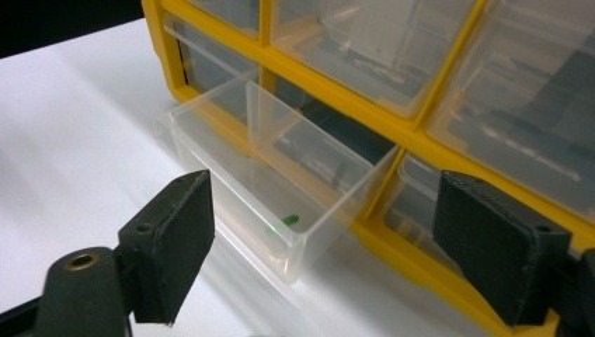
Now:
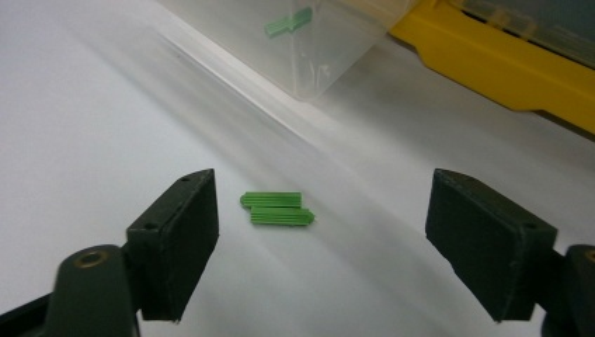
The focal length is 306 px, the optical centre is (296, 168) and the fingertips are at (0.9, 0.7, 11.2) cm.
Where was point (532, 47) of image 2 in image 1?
[420, 251]
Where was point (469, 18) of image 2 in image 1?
[386, 228]
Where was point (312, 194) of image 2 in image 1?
out of view
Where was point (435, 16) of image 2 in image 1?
[367, 224]
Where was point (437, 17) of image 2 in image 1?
[368, 225]
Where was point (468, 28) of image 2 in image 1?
[385, 235]
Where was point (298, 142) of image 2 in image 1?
[281, 299]
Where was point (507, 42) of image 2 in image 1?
[406, 246]
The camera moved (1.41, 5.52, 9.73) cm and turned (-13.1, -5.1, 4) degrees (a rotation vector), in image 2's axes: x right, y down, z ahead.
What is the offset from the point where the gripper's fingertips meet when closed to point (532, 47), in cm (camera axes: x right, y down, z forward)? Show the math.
In image 1: (420, 251)
Lens distortion: small
With the camera's turn undone = (420, 251) rotated by (13.1, 5.1, -4) degrees = (452, 171)
Parallax in y = 171 - 47 = 124 px
Pixels from centre = 171 - 168 = 3 px
Depth = (focal length * move down - pixels from centre * move ahead) / parallax = (306 * 5.52 - 3 * 9.73) / 124 = (1689.12 - 29.19) / 124 = 1659.93 / 124 = 13.4 cm
Right of the camera = (x - centre x) * depth / focal length = (532 - 296) * 13.4 / 306 = 10.3 cm
Down from the camera = (y - centre y) * depth / focal length = (47 - 168) * 13.4 / 306 = -5.3 cm
Offset = (right, down, depth) - fingertips = (10.3, -5.3, 13.4) - (0.9, 0.7, 11.2) = (9.4, -6.0, 2.2) cm
If I closed now, would that point be between the fingertips? no
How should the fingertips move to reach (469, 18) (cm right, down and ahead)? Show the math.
In image 1: (386, 228)
Lens distortion: small
With the camera's turn undone = (386, 228) rotated by (13.1, 5.1, -4) degrees = (416, 151)
Parallax in y = 151 - 18 = 133 px
Pixels from centre = 151 - 168 = -17 px
Depth = (focal length * move down - pixels from centre * move ahead) / parallax = (306 * 5.52 - (-17) * 9.73) / 133 = (1689.12 - (-165.41)) / 133 = 1854.53 / 133 = 13.9 cm
Right of the camera = (x - centre x) * depth / focal length = (469 - 296) * 13.9 / 306 = 7.9 cm
Down from the camera = (y - centre y) * depth / focal length = (18 - 168) * 13.9 / 306 = -6.8 cm
Offset = (right, down, depth) - fingertips = (7.9, -6.8, 13.9) - (0.9, 0.7, 11.2) = (7.0, -7.5, 2.7) cm
If I closed now, would that point be between the fingertips? no
